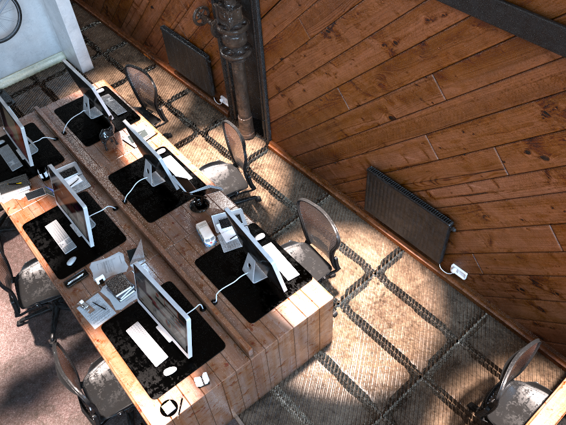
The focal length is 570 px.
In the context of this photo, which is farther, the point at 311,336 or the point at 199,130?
the point at 199,130

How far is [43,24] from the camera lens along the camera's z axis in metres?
8.13

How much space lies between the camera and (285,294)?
479 cm

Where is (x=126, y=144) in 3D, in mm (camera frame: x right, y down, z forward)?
(-1678, -726, 6144)

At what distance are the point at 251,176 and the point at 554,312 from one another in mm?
3541

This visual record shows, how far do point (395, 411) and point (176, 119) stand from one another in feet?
15.1

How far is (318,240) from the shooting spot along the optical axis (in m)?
5.26

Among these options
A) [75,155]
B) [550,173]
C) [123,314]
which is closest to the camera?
[550,173]

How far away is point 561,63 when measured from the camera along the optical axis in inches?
139

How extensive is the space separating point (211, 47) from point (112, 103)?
1.37m

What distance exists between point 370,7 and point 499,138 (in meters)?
1.44

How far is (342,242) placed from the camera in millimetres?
6065

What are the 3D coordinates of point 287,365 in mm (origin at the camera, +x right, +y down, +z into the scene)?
(42, 1330, 4962)

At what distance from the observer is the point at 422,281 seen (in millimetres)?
5691

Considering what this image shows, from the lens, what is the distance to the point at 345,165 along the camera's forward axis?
6.05 meters

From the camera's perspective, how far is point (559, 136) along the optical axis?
3.83 meters

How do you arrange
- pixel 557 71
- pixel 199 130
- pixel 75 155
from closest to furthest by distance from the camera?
pixel 557 71, pixel 75 155, pixel 199 130

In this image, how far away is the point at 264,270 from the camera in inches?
183

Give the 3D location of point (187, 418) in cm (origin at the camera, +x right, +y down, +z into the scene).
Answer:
(-72, 154, 428)

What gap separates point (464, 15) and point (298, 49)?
2.01 metres

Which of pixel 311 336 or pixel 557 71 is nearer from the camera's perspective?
pixel 557 71

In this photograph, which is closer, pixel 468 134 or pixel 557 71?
pixel 557 71

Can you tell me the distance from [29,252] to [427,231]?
4.18 metres
